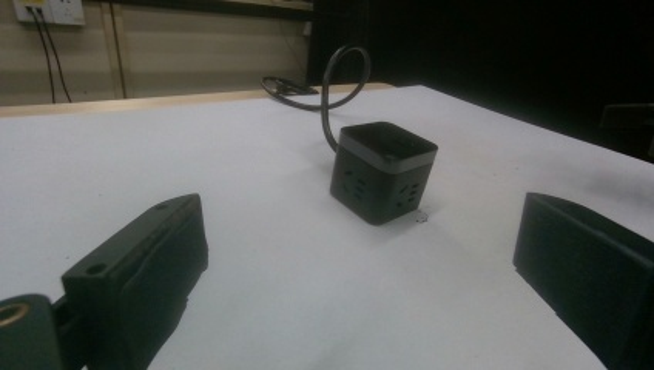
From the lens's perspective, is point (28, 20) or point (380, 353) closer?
point (380, 353)

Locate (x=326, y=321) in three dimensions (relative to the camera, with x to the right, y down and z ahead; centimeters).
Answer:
(-0.1, 7.1, 17.3)

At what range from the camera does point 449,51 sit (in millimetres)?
978

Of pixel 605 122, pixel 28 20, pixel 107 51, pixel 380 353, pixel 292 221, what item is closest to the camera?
pixel 380 353

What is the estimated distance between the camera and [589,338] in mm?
72

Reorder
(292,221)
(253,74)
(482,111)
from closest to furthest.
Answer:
(292,221) < (482,111) < (253,74)

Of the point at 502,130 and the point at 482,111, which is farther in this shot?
the point at 482,111

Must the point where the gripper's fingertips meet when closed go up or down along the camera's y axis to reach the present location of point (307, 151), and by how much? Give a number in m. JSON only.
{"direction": "up", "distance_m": 0.042}

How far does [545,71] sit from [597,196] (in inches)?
19.87

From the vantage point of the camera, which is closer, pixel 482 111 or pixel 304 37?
pixel 482 111

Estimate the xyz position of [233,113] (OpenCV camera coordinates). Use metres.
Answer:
(-0.113, -0.087, 0.404)

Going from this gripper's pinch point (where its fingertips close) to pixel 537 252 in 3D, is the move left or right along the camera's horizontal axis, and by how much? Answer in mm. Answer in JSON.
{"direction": "right", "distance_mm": 45}

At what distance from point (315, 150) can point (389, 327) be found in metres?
0.211

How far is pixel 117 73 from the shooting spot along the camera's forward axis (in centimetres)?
129.3

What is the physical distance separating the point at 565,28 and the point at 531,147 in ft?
1.400

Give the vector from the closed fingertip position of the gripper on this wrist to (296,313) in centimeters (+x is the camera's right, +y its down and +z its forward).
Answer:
(-2.5, 6.0, 6.1)

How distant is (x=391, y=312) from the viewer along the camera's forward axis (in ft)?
0.606

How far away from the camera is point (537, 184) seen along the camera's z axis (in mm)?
364

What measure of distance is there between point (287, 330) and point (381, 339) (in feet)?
0.157

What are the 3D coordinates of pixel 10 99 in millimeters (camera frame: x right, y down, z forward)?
(-1053, -285, 1105)

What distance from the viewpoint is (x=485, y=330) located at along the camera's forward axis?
0.605 feet

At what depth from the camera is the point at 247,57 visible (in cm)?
164.3

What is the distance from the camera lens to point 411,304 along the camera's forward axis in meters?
0.192

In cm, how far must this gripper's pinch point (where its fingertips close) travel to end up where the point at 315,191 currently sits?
16.8

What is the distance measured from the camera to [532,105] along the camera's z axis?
774 millimetres

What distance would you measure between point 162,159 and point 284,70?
1.651m

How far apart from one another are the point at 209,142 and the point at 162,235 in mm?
275
